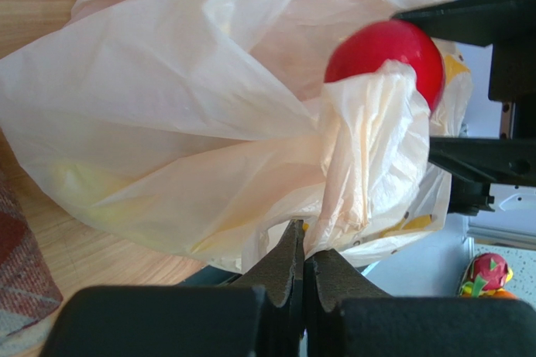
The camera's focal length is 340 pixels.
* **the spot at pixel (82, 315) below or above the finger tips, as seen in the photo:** Below
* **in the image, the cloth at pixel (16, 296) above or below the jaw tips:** Below
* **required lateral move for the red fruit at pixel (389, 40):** Right
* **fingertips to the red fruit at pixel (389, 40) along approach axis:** 3.8 inches
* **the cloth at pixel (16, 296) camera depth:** 7.9 inches
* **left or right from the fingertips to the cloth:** Left
